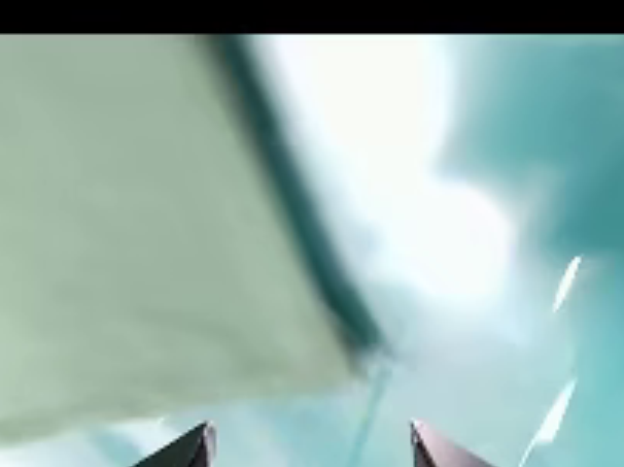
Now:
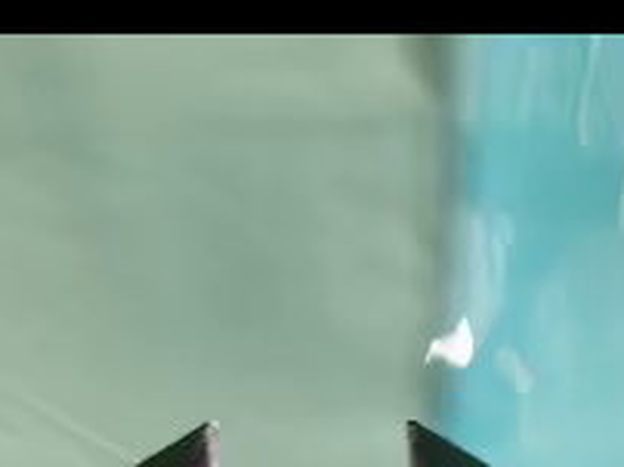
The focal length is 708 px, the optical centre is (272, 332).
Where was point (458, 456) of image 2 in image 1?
on the gripper
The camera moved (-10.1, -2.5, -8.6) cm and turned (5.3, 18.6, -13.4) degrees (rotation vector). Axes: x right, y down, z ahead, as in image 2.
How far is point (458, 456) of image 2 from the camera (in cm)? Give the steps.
Same point in image 1: it moves with the camera, so can't triangulate
Estimated depth ≈ 14.3 cm
